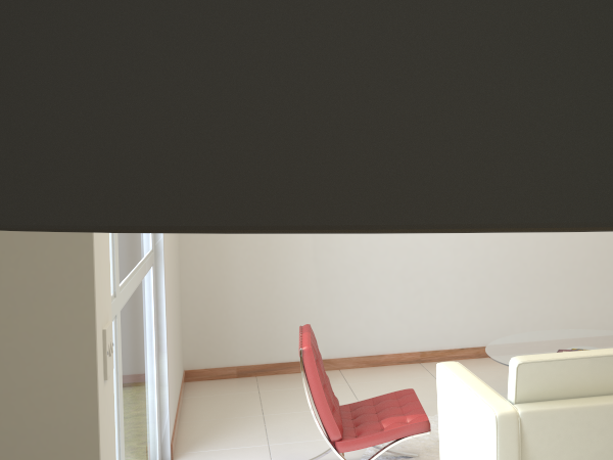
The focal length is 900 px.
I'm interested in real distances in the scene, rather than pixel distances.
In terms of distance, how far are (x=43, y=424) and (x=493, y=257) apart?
643cm

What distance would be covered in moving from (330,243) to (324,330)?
2.41ft

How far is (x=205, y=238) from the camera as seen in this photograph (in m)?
7.67

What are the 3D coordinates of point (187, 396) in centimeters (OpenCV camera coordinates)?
(-91, 127, 725)

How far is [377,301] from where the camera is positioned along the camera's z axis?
7848 mm

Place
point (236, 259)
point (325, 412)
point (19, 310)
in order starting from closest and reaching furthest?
point (19, 310) < point (325, 412) < point (236, 259)

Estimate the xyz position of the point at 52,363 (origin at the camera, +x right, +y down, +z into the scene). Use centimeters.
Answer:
(-49, 26, 185)

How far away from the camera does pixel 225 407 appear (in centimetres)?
684

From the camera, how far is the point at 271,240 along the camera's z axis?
304 inches

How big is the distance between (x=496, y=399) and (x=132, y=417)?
1.57 metres

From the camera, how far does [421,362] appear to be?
7.90m

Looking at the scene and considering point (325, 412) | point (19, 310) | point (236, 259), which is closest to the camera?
point (19, 310)

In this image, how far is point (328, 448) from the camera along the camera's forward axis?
571cm

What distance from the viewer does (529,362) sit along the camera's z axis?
3586 millimetres

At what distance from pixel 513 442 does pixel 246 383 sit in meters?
4.20

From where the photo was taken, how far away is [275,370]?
779 centimetres

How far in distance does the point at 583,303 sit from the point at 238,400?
320 centimetres

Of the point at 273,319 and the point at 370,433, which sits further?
the point at 273,319

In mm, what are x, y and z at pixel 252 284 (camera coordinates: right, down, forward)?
(-442, 452, 7736)

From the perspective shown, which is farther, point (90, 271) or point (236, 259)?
point (236, 259)

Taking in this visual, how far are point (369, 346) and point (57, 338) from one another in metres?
6.14

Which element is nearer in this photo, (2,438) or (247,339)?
(2,438)

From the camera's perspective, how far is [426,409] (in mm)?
6435
